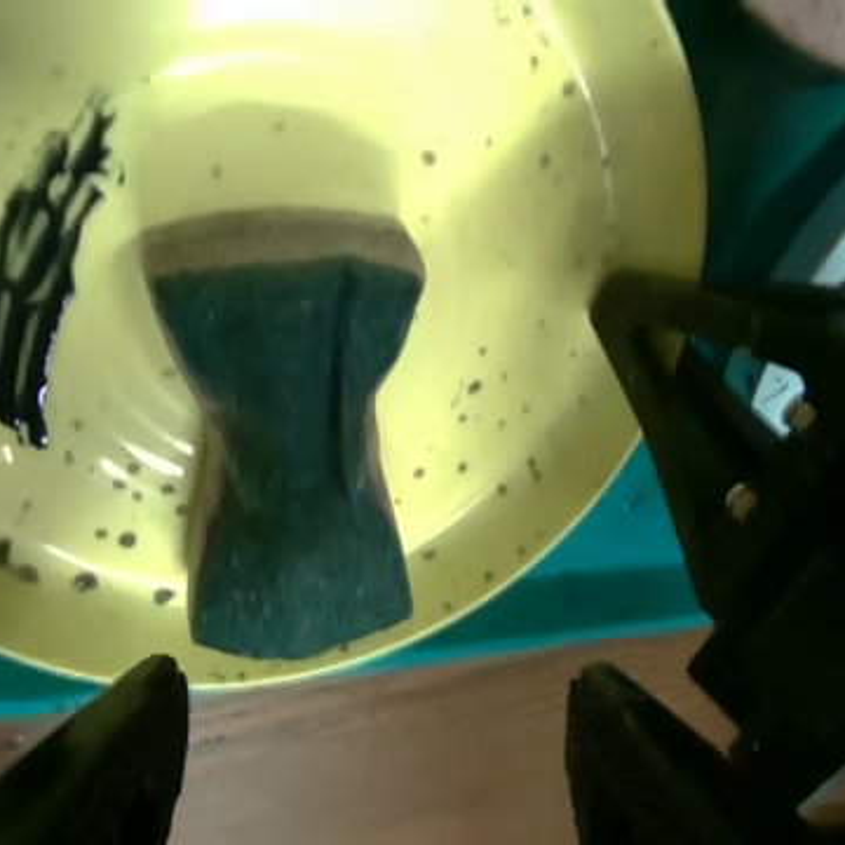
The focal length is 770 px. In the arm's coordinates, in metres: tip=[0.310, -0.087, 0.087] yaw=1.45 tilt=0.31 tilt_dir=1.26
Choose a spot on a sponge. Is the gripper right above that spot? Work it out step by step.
Sponge: pixel (294, 458)
Where the gripper would land: (278, 447)
Offset right in the image: about 0.003 m
Offset up in the image: about -0.003 m
Image right, in the arm's axes = (cos(yaw), sin(yaw)) = (cos(1.45), sin(1.45)) = (0.121, 0.993)
Image up, in the arm's axes = (-sin(yaw), cos(yaw)) = (-0.993, 0.121)
Move = offset right * image right + offset up * image up = 0.003 * (0.121, 0.993) + (-0.003) * (-0.993, 0.121) = (0.003, 0.003) m
Goal = tip + move = (0.310, -0.087) + (0.003, 0.003) = (0.313, -0.084) m
Length of the move = sqrt(0.003^2 + 0.003^2) = 0.004 m
Lined up (within 0.02 m)? 0.004 < 0.02, so yes
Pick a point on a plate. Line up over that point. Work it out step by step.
Plate: pixel (538, 212)
Where the gripper would land: (278, 447)
Offset right in the image: about 0.066 m
Offset up in the image: about 0.034 m
Image right, in the arm's axes = (cos(yaw), sin(yaw)) = (cos(1.45), sin(1.45)) = (0.121, 0.993)
Image up, in the arm's axes = (-sin(yaw), cos(yaw)) = (-0.993, 0.121)
Move = offset right * image right + offset up * image up = 0.066 * (0.121, 0.993) + 0.034 * (-0.993, 0.121) = (-0.026, 0.070) m
Goal = tip + move = (0.310, -0.087) + (-0.026, 0.070) = (0.284, -0.017) m
Length of the move = sqrt((-0.026)^2 + 0.070^2) = 0.075 m
Lined up already (within 0.02 m)? 0.075 >= 0.02, so no
